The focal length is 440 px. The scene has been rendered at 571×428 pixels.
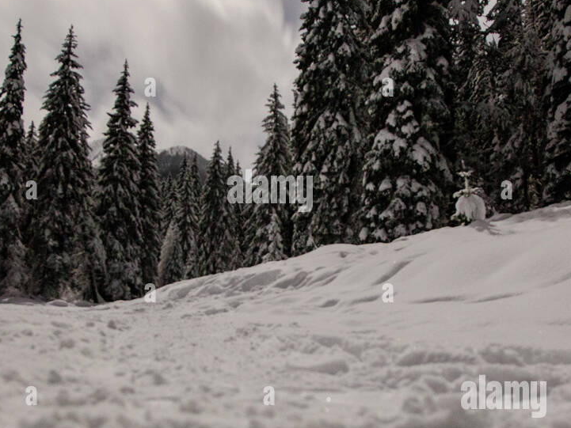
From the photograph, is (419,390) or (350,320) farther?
(350,320)

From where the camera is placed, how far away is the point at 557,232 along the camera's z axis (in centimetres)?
718

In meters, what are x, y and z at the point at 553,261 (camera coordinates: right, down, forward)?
(3.66, 0.66, 6.11)

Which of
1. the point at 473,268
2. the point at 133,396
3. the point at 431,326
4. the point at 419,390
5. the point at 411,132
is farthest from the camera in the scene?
the point at 411,132

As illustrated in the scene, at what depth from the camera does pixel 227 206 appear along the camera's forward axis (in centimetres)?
4093

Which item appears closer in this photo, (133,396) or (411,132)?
(133,396)

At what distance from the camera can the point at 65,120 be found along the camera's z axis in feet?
82.8

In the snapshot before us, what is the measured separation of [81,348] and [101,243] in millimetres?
23582

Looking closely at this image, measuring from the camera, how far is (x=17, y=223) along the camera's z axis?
24840mm

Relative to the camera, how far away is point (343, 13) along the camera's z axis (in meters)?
19.1

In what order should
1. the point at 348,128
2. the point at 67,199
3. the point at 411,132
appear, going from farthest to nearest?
1. the point at 67,199
2. the point at 348,128
3. the point at 411,132

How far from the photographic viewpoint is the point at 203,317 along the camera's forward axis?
7.01 metres

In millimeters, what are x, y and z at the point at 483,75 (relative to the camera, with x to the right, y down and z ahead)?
(7573, -5298, 17267)

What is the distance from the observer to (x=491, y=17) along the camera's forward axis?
18.5 metres

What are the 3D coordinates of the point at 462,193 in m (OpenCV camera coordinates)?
(4.35, -0.49, 11.02)

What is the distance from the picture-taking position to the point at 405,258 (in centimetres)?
857

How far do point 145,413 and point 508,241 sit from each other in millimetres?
6785

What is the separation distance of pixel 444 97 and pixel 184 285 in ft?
35.2

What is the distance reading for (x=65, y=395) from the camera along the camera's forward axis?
2.53 metres

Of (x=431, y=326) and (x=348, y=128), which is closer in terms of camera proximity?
(x=431, y=326)

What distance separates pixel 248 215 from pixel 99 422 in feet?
142

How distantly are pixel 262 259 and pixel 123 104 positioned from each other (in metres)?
13.9

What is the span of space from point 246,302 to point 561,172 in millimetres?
12742
